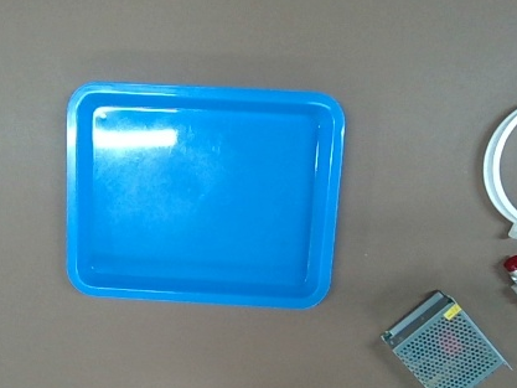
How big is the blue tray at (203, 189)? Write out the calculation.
Physical size ≈ 33.4 cm
Opposite edges: (68, 186), (337, 202)
Size in the image = √((337 - 68)² + (202 - 186)²) = 269 px
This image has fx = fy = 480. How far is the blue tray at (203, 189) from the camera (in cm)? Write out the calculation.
Depth = focal length × physical size / size in the image = 480 × 33.4 / 269 = 59.6 cm
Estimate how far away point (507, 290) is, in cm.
63.1
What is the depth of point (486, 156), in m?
0.590
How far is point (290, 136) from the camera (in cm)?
60.2
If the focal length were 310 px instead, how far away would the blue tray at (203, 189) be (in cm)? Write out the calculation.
Depth = focal length × physical size / size in the image = 310 × 33.4 / 269 = 38.5 cm
